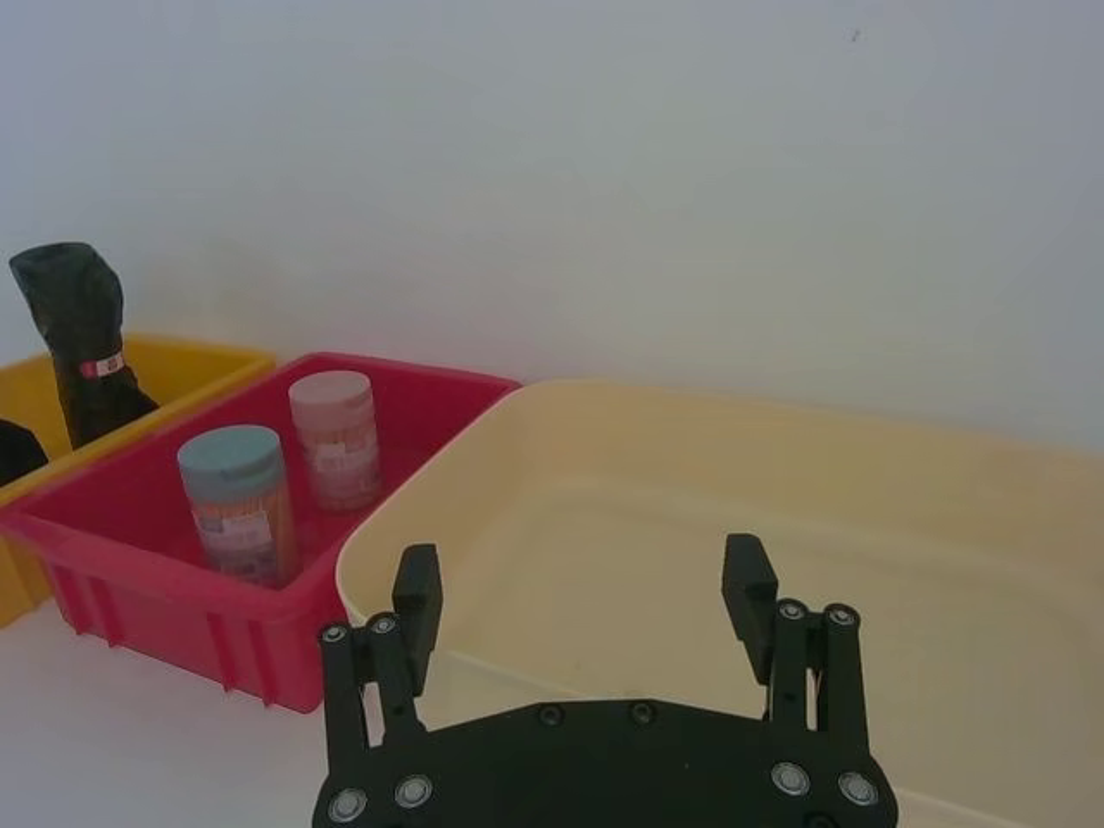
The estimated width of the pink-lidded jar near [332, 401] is 0.044 metres.
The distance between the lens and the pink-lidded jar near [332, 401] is 0.406 metres.
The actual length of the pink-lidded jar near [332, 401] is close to 0.089 metres.
